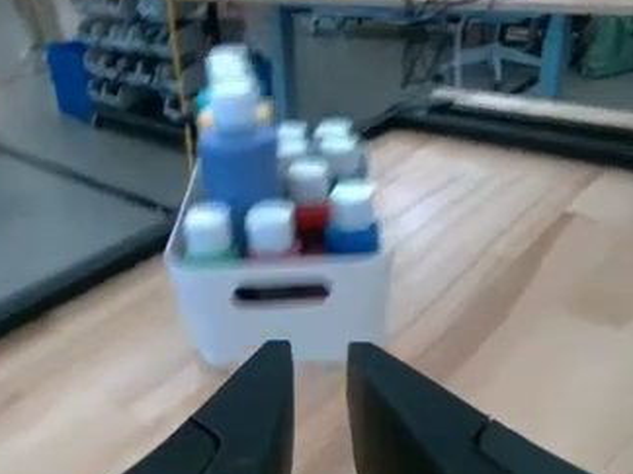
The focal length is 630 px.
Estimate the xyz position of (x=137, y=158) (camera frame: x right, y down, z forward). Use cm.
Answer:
(-91.2, -39.4, 316.2)

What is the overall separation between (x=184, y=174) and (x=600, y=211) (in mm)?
2546

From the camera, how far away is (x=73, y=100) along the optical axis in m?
3.79

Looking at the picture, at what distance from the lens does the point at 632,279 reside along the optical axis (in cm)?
48.0

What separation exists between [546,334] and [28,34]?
510.4 centimetres

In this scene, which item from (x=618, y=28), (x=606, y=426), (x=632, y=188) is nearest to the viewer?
(x=606, y=426)

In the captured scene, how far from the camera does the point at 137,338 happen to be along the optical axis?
17.10 inches

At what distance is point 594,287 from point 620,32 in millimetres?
3515

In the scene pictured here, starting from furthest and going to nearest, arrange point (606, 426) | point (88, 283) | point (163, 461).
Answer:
point (88, 283) > point (606, 426) > point (163, 461)

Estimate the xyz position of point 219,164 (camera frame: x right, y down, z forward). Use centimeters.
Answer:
(-5.8, -4.2, 37.3)

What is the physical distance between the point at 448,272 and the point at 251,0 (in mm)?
2238

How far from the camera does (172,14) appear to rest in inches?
107.04

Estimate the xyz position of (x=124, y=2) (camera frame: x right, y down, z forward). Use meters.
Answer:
(-0.962, -1.162, 3.115)

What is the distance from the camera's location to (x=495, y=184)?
639mm

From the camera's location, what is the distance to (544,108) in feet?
2.69

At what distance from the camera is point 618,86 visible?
350.4cm

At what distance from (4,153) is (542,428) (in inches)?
139.27

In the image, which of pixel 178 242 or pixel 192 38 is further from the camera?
pixel 192 38

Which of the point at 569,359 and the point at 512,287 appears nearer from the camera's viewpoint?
the point at 569,359

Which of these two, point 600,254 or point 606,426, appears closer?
point 606,426

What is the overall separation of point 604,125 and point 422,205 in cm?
26.3

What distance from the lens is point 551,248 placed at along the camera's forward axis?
1.722 ft

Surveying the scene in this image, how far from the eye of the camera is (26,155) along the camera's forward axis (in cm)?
328.7
